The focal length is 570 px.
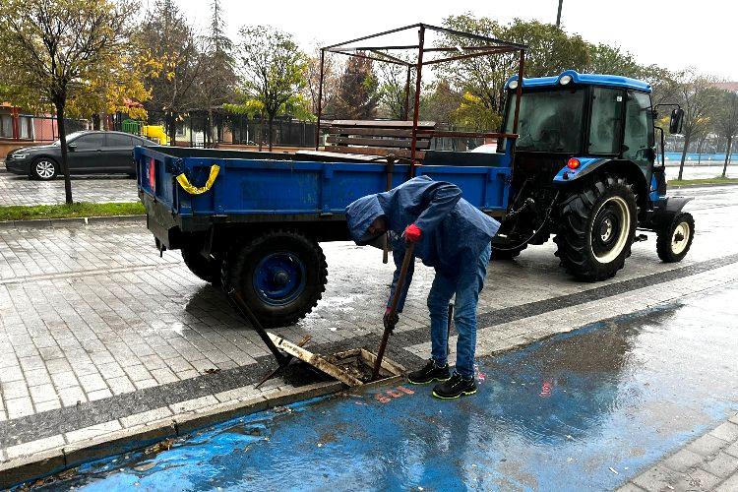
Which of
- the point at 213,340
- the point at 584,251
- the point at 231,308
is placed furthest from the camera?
the point at 584,251

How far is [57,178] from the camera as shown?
16.8 m

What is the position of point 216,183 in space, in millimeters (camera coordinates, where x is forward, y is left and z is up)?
(4918, 1307, 537)

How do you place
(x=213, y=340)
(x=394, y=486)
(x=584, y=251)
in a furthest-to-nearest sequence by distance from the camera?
1. (x=584, y=251)
2. (x=213, y=340)
3. (x=394, y=486)

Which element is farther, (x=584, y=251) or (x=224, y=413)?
(x=584, y=251)

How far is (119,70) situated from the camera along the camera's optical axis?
1130 centimetres

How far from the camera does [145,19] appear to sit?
91.1ft

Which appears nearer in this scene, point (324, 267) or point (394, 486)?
point (394, 486)

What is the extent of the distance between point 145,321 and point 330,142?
11.3 ft

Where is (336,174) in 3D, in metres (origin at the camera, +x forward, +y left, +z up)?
(5.52, 0.32, 0.69)

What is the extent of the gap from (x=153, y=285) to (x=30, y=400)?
2.94 meters

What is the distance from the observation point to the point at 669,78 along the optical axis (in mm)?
27938

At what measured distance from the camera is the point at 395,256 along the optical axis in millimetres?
4301

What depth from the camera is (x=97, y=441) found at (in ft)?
10.7

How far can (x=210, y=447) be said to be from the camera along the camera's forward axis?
341cm

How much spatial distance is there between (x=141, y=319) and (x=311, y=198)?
2.00 meters

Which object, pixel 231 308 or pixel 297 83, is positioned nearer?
pixel 231 308

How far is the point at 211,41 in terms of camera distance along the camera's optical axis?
84.0 ft

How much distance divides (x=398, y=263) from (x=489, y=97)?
13138 millimetres

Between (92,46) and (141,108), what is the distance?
7.06 metres

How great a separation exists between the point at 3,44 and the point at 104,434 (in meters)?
9.01

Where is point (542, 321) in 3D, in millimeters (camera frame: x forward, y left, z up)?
(5996, -1821, -789)

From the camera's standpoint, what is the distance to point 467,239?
3977 mm
